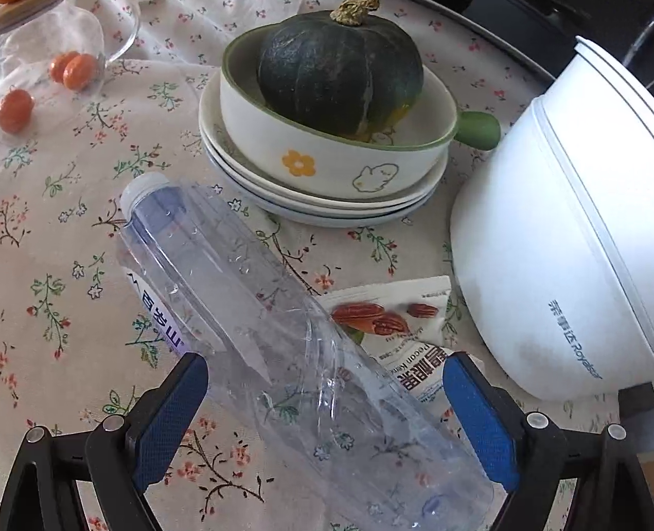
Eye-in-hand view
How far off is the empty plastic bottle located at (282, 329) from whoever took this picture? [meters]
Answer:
0.135 meters
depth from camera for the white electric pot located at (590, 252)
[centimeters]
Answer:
10.7 centimeters
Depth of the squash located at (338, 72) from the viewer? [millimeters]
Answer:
132 millimeters
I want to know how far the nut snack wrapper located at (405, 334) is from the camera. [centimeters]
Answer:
15.9 centimeters
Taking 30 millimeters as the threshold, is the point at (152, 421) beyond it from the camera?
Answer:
yep
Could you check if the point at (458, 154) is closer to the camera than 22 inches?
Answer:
yep
